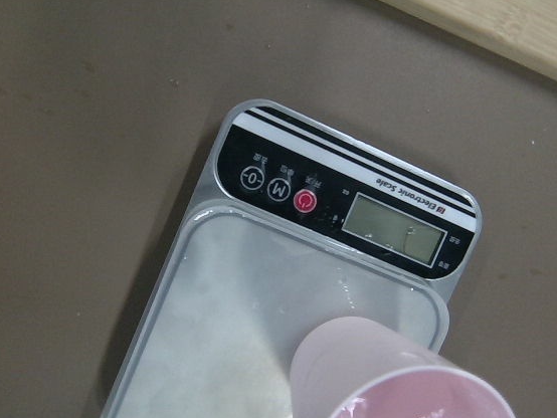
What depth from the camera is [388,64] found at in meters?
0.26

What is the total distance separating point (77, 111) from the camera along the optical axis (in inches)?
9.54

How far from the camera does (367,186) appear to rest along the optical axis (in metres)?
0.24

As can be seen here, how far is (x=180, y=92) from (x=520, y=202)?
203 millimetres

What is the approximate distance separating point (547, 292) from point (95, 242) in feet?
0.87

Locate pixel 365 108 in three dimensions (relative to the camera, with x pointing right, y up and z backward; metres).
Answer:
(0.048, 0.055, -0.257)

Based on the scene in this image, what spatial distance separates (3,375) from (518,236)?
0.30 metres

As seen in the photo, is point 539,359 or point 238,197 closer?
point 238,197

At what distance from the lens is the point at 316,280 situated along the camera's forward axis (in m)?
0.23

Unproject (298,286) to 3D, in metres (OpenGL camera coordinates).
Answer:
(0.009, -0.038, -0.225)

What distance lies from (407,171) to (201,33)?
0.13 meters

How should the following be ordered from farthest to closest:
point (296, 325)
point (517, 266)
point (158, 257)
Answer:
1. point (517, 266)
2. point (158, 257)
3. point (296, 325)

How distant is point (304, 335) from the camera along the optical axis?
228 mm

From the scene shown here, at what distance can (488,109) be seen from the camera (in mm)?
264

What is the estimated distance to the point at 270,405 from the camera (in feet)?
0.76

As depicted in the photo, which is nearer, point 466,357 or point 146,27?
point 146,27

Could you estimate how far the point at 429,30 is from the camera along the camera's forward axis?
0.839ft

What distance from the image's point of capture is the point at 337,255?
22.7 cm

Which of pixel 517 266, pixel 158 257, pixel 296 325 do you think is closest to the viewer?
pixel 296 325

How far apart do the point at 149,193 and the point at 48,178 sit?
51mm

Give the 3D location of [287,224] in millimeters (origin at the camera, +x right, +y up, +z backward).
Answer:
(4, -8, -230)

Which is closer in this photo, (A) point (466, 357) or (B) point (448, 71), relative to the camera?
(B) point (448, 71)
